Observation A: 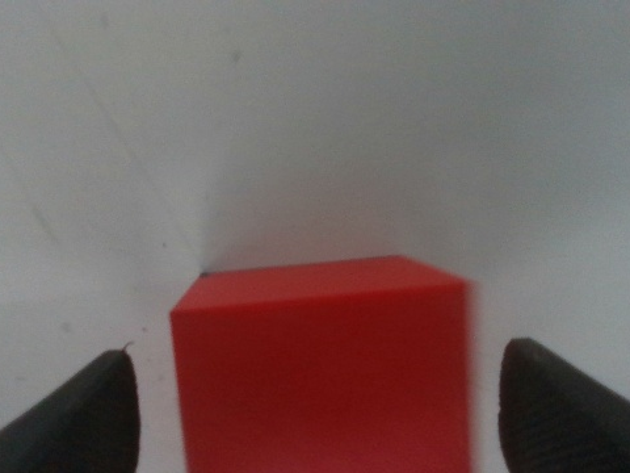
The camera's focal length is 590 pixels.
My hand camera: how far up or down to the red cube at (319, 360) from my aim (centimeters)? up by 1
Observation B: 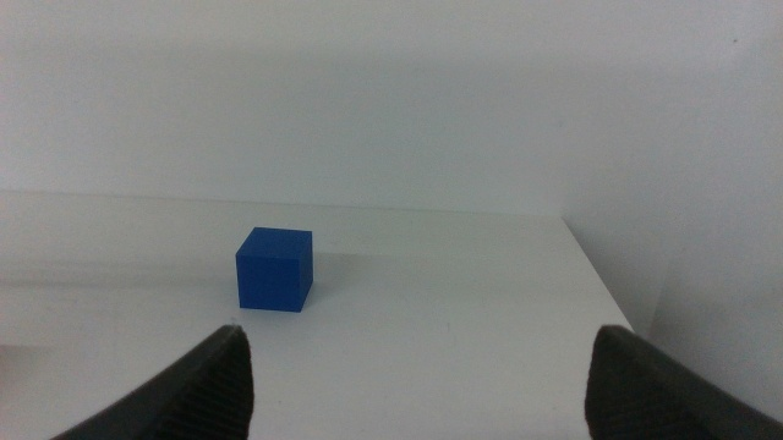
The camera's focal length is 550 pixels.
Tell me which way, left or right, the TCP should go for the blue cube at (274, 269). left
